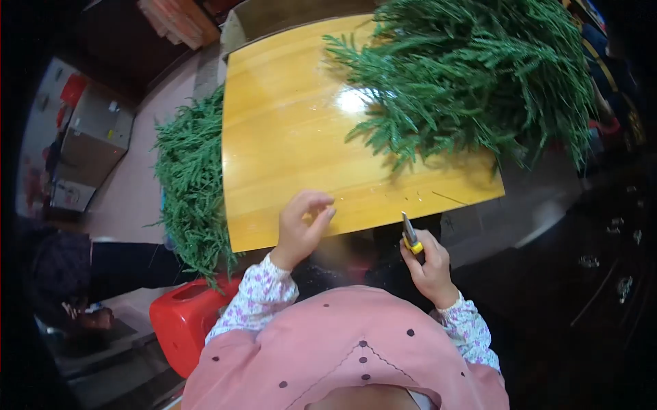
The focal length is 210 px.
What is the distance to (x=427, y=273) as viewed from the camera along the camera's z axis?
0.286m

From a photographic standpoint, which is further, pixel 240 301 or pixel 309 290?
pixel 309 290

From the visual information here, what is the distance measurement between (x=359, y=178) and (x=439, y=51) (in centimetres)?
32.4

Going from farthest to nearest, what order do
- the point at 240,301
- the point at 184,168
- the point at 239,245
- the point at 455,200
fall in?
1. the point at 184,168
2. the point at 239,245
3. the point at 455,200
4. the point at 240,301

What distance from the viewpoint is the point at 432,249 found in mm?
287

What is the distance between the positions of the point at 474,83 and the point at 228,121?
51.9cm

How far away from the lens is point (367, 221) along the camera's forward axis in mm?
372

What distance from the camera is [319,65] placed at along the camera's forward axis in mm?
414

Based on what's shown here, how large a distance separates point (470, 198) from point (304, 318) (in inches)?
14.39

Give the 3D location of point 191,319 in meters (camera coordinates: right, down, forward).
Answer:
(-0.447, 0.335, 0.458)

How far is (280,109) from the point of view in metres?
0.411

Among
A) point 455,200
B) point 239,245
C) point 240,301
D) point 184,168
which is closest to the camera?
point 240,301

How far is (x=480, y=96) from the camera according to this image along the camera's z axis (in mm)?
253

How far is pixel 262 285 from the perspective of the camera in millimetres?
305

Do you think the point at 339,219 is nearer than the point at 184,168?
Yes

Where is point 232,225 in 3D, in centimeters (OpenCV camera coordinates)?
(-22.5, 3.5, 40.4)

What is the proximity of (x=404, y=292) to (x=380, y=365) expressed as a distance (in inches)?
9.46

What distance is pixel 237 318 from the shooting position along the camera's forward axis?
293mm

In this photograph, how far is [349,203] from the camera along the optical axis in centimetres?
38.2

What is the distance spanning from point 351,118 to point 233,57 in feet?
1.439

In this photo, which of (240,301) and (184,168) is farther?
(184,168)

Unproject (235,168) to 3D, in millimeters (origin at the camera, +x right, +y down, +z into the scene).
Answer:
(-221, -87, 407)

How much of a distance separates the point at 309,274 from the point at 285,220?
195 millimetres
